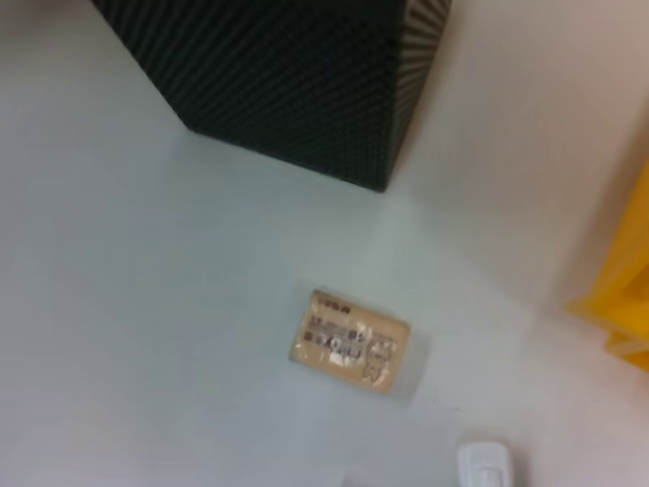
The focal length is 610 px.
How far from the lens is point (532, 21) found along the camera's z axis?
8.26 inches

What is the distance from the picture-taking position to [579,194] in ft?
0.648

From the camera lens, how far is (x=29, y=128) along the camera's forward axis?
8.38 inches

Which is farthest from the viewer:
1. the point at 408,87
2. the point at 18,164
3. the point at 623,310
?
the point at 18,164

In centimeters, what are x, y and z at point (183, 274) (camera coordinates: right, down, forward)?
(-4.8, 1.0, 19.9)

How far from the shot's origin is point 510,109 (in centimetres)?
20.4

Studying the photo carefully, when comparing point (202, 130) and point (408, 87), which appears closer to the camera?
point (408, 87)

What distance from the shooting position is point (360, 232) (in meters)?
0.199

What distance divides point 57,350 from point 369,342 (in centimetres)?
9.9

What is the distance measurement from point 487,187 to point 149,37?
112 millimetres

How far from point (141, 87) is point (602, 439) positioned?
0.186 m

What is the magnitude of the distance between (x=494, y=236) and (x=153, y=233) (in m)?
0.111

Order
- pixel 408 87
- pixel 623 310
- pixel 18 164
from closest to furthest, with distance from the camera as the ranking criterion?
pixel 623 310 < pixel 408 87 < pixel 18 164

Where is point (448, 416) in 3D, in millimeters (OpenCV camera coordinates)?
(35, 52, 186)

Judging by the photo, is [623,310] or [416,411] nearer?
[623,310]

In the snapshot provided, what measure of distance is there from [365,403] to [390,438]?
0.50 inches

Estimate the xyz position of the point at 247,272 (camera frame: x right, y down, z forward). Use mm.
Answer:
(-27, 9, 198)

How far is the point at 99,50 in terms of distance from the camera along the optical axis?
217 mm

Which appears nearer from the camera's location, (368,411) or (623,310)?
(623,310)

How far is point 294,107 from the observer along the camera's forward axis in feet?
0.509

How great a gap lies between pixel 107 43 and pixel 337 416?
15.0cm

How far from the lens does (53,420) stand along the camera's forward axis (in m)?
0.193

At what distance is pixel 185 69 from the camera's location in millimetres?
155
